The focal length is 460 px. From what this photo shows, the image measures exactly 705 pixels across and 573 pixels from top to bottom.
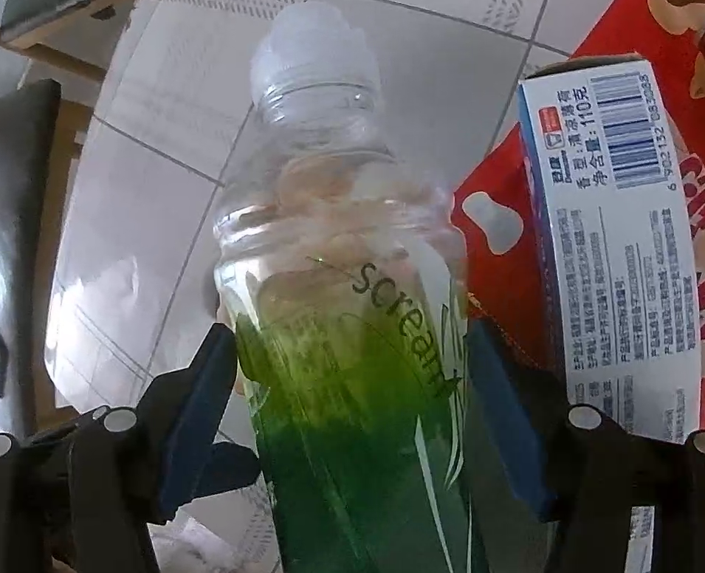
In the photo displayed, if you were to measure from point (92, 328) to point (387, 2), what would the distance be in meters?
0.220

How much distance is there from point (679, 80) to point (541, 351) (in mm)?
105

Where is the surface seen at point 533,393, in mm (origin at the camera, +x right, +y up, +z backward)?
(37, -23, -87)

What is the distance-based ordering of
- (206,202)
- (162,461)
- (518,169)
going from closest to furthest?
(162,461), (518,169), (206,202)

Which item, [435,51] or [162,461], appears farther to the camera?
[435,51]

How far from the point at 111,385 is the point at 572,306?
0.729ft

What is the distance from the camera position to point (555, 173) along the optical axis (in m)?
0.093

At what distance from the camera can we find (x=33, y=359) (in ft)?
1.089

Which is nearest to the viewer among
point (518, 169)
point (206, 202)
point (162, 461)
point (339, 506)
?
point (162, 461)

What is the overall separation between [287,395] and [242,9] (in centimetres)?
17.7

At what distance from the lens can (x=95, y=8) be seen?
0.358m

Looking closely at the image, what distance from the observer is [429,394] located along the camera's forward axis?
0.320 feet

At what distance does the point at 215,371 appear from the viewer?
0.099 metres

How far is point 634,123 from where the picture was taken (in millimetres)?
85

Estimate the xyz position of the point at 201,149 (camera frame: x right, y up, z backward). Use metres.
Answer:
(-0.068, 0.060, -0.188)

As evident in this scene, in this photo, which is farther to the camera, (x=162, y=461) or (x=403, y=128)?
(x=403, y=128)

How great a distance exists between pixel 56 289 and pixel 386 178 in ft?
0.765

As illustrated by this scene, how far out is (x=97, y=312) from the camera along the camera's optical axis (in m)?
0.219

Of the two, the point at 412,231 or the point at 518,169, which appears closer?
the point at 412,231

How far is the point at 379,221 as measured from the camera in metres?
0.097

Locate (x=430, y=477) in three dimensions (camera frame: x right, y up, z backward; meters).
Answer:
(0.017, -0.044, -0.096)

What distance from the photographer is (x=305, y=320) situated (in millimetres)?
96
